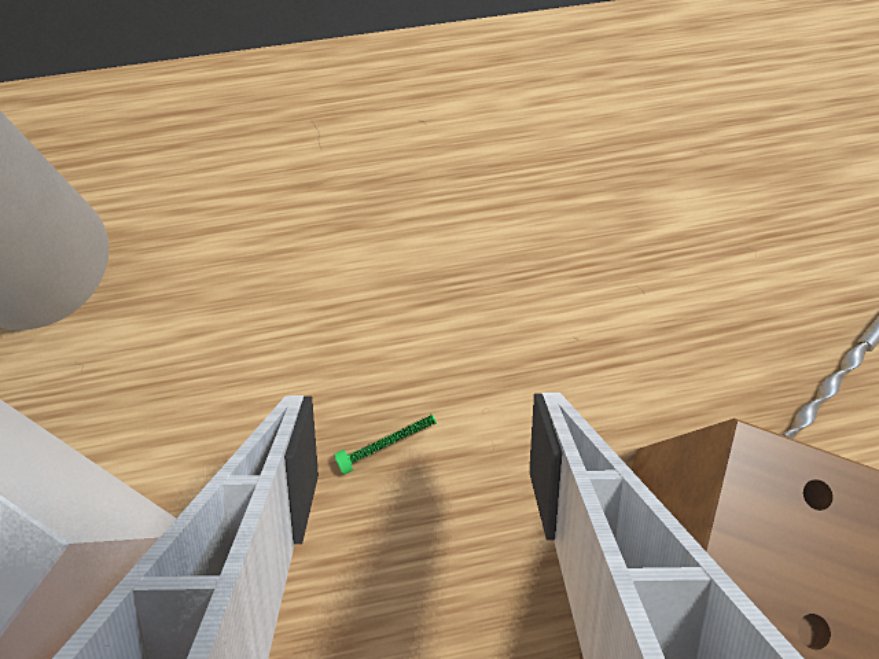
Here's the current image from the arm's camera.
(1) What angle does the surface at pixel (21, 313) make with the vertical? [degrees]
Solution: 1
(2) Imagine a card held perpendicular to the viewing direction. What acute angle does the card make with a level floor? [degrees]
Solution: 16
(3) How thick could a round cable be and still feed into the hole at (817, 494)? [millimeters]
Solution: 5
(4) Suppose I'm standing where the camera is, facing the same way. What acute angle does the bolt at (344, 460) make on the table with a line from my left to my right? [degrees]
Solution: 26
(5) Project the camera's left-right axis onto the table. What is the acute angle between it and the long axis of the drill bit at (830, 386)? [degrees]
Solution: 45
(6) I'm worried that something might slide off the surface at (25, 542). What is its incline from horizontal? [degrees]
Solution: 0
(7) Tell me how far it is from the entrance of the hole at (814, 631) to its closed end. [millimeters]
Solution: 3
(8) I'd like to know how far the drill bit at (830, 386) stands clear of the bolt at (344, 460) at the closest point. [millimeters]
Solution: 88
